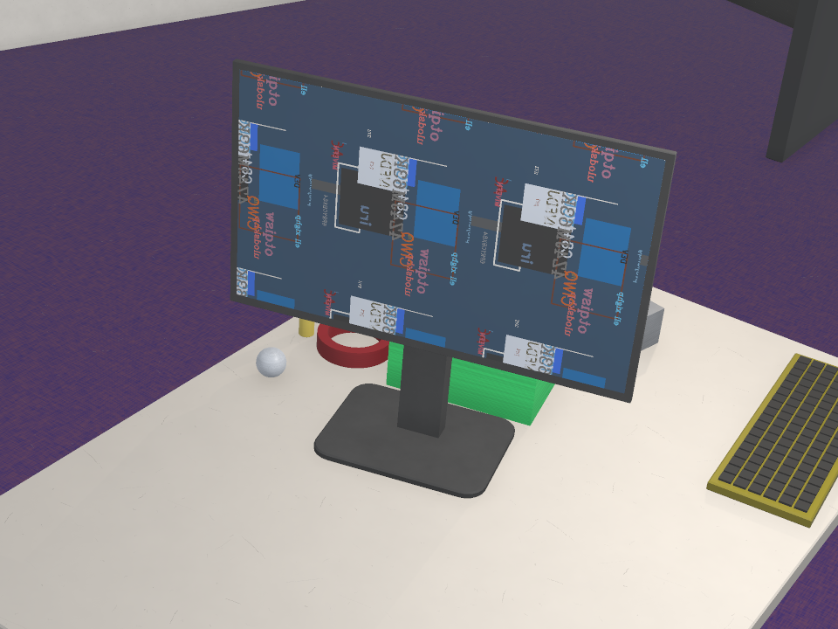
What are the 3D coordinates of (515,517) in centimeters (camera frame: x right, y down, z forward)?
(11.3, 23.7, 171.0)

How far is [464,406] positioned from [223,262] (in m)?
2.00

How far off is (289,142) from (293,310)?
22.1cm

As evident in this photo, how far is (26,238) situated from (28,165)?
17.20 inches

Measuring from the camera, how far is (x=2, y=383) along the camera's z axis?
3259 mm

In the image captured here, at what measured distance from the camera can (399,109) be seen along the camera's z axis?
160.9 centimetres

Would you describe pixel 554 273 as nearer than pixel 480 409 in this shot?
Yes

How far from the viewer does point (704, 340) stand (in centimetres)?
208.5

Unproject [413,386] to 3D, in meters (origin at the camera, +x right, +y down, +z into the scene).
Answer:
(-0.007, 0.088, 1.792)

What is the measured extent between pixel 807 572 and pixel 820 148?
7.077 feet

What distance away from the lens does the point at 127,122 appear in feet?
14.74

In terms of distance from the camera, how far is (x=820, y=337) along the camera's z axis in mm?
3698

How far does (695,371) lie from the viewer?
79.20 inches

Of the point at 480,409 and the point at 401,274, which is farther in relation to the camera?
the point at 480,409

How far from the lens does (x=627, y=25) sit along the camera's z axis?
220.19 inches

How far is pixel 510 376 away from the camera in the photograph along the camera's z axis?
1847 mm
